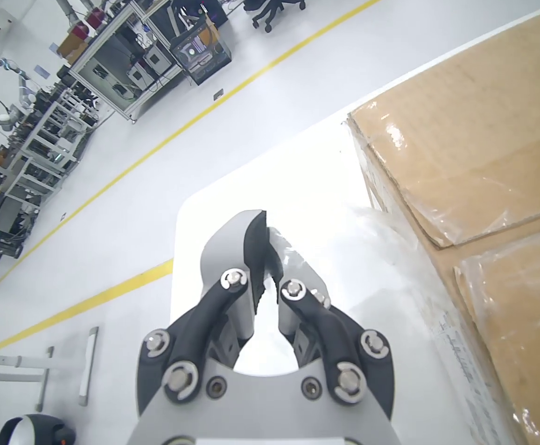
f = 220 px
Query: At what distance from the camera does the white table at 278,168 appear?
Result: Maybe 16.9 inches.
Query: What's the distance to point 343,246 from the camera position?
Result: 11.9 inches.
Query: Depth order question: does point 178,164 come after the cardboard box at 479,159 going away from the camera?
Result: yep
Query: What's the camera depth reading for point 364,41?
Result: It's roughly 58.5 inches from the lens.
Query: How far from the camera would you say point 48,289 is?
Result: Approximately 88.9 inches.
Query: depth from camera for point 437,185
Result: Its depth is about 4.7 inches.
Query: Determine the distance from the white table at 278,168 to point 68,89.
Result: Approximately 248.0 inches.
